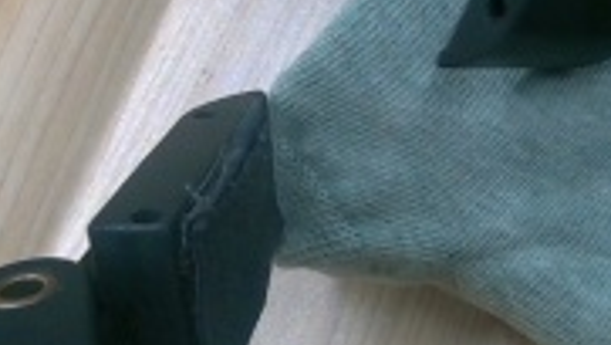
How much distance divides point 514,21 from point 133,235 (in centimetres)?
4.5

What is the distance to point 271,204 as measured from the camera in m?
0.099

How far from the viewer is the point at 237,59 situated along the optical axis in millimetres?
153

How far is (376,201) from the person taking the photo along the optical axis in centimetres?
9.7

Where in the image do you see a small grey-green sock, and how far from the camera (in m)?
[521,194], 0.102 m

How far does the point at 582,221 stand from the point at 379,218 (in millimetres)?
27

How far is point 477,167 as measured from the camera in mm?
95

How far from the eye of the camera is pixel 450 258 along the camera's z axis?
96mm

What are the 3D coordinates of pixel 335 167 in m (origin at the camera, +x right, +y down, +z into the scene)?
(0.004, -0.001, 0.099)

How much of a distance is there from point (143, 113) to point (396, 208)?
75 mm

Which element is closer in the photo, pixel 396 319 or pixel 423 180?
pixel 423 180

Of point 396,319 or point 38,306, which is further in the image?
point 396,319

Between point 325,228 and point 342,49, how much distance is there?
0.079 ft

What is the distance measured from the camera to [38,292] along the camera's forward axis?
7.3 cm

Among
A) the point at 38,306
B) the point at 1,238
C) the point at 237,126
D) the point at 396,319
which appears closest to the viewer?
the point at 38,306

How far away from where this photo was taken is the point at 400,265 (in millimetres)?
98

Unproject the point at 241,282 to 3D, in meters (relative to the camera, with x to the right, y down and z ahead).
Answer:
(-0.007, 0.013, 0.088)

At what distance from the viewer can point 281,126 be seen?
0.100 m
